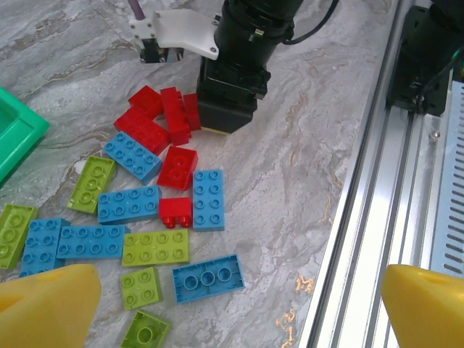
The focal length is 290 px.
> The lime green lego seen at (x=98, y=170) would vanish from the frame earliest under a pan in which direction, right or left?
a. left
b. right
b. right
> Reading this image like a line of Arabic text, which would you reach first, the lime green lego seen at (x=98, y=170) or the blue brick seen at (x=199, y=280)?
a. the lime green lego
b. the blue brick
b. the blue brick
